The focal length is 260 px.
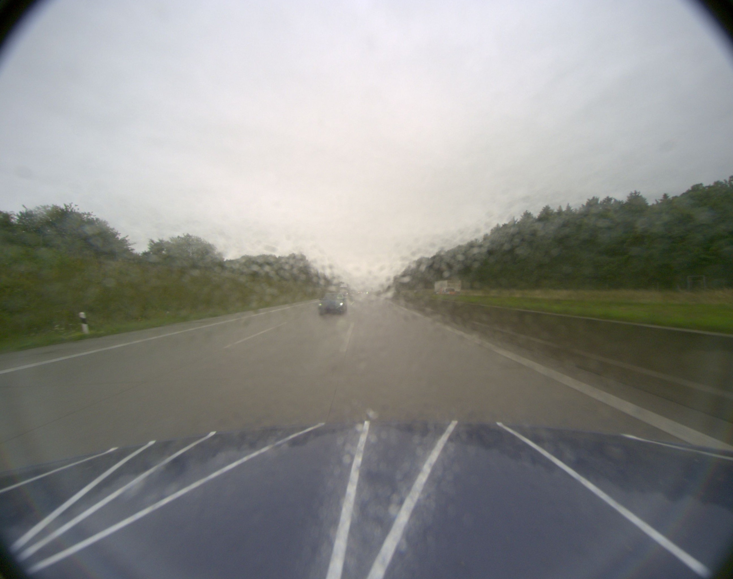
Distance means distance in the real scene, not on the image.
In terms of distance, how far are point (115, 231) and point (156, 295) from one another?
1486 centimetres

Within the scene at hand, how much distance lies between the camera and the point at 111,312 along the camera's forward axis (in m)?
15.3

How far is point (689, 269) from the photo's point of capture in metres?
25.3

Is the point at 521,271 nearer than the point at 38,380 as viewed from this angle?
No

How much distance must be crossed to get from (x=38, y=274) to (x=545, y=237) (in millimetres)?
80543

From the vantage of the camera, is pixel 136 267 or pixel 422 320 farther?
pixel 136 267

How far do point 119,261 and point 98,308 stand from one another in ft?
51.3

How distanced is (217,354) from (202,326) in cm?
805

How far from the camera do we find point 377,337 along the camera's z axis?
29.1 ft

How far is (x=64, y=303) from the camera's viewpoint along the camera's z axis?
14182 mm

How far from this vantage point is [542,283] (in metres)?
54.4

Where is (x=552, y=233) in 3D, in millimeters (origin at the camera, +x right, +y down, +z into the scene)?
(44357, -14137, 61776)

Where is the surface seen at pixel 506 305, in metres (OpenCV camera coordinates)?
(5.58, 0.52, 10.37)

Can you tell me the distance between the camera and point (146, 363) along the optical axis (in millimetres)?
6530

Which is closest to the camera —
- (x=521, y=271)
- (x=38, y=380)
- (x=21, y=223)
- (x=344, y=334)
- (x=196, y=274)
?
(x=38, y=380)

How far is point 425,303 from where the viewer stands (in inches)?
664

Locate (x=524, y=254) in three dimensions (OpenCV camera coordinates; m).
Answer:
(42.03, -10.13, 69.20)

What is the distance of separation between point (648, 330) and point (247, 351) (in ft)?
28.1

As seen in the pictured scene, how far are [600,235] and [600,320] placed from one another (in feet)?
194

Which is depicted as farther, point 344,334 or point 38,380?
point 344,334

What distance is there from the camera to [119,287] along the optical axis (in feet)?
62.7

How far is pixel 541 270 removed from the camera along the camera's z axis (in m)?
59.2

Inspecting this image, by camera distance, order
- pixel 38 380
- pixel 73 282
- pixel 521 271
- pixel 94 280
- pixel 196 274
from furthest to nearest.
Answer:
1. pixel 521 271
2. pixel 196 274
3. pixel 94 280
4. pixel 73 282
5. pixel 38 380
